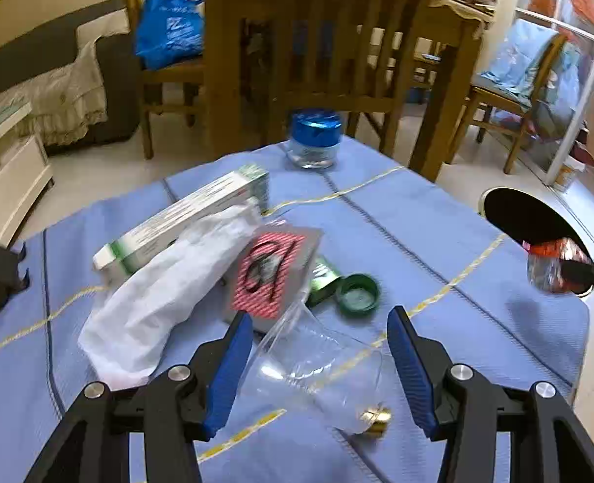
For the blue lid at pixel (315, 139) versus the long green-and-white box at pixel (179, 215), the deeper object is the blue lid.
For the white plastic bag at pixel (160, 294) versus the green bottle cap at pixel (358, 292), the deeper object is the green bottle cap.
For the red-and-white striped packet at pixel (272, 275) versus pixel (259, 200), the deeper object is pixel (259, 200).
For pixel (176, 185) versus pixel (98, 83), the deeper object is pixel (98, 83).
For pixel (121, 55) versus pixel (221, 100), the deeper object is pixel (121, 55).
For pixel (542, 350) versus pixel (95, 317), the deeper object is pixel (542, 350).
